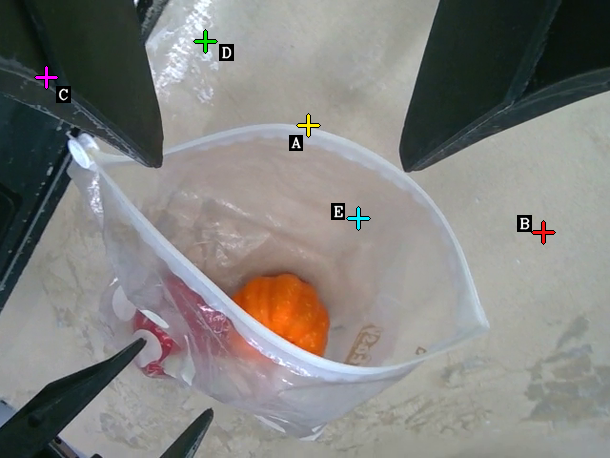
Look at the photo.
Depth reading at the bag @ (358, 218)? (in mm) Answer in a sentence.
The bag @ (358, 218) sits about 309 millimeters away.
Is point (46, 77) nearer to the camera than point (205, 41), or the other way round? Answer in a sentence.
Point (46, 77) is in front.
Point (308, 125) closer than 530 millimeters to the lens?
yes
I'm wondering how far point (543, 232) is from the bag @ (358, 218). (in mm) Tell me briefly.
~124 millimeters
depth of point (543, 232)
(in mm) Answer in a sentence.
Point (543, 232) sits about 294 millimeters away.
